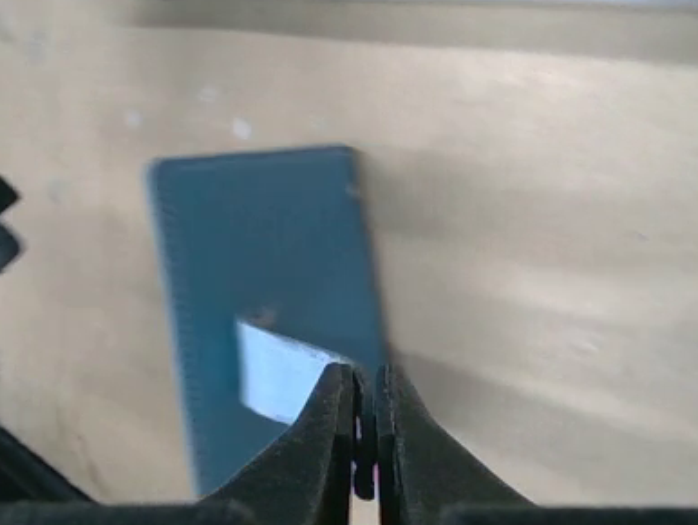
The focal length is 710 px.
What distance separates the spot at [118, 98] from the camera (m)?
About 0.319 meters from the camera.
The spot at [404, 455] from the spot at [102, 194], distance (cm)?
Best guess: 28.5 centimeters.
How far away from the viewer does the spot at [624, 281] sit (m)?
0.184 meters.
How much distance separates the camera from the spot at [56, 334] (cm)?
40.3 centimeters or so.
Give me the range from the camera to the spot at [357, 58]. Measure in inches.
Looks like 9.0 inches.
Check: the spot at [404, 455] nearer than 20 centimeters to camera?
yes
